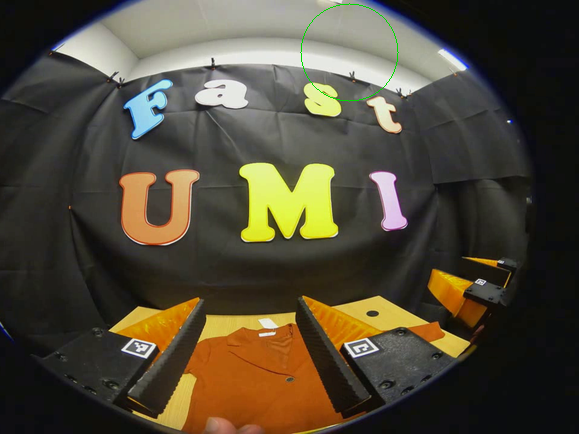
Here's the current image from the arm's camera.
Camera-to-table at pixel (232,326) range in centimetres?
Approximately 56.4 centimeters.

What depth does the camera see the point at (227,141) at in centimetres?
Approximately 62.2 centimeters.

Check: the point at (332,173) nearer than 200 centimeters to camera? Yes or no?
Yes.

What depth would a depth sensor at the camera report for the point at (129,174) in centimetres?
Approximately 51.9 centimeters.

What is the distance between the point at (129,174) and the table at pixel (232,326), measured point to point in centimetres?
Approximately 75.0 centimeters.

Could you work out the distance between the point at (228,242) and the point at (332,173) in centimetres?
Approximately 47.0 centimeters.

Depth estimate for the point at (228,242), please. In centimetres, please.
Approximately 60.1 centimeters.

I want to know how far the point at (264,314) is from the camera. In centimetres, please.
Approximately 65.7 centimeters.

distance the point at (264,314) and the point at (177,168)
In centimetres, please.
Approximately 70.3 centimeters.

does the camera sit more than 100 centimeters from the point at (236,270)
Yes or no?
No.

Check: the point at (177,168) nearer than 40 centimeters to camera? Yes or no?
No.

